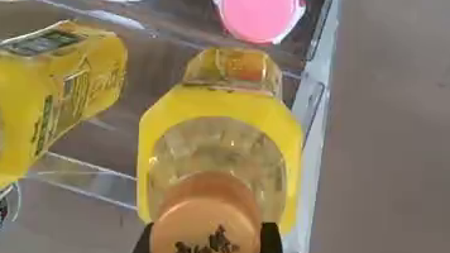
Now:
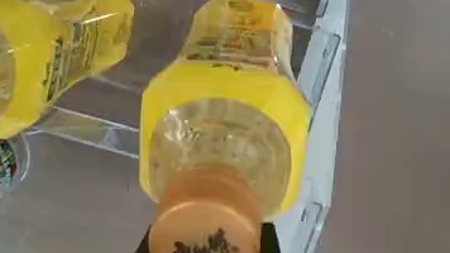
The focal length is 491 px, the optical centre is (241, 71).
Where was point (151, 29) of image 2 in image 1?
[146, 69]
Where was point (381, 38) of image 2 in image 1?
[370, 80]
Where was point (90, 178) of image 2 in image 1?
[84, 213]
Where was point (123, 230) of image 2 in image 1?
out of view
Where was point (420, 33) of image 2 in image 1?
[408, 76]
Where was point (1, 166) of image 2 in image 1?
out of view
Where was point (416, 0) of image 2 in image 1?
[404, 44]
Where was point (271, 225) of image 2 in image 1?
on the gripper
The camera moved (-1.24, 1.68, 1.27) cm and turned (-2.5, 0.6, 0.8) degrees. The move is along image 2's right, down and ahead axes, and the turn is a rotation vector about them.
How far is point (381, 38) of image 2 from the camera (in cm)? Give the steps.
In image 1: (370, 80)
Lens distortion: small
Corrected for the turn = (370, 80) rotated by (2.5, -0.6, -0.8) degrees = (365, 57)
Parallax in y = 57 - 38 = 19 px
Pixels from centre = 57 - 71 = -14 px
Depth = (focal length · move down - pixels from centre · move ahead) / parallax = (491 · 1.68 - (-14) · 1.27) / 19 = (824.88 - (-17.78)) / 19 = 842.66 / 19 = 44.4 cm
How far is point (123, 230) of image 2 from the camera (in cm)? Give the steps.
In image 1: out of view, so can't triangulate
Depth by eye ≈ 50.1 cm
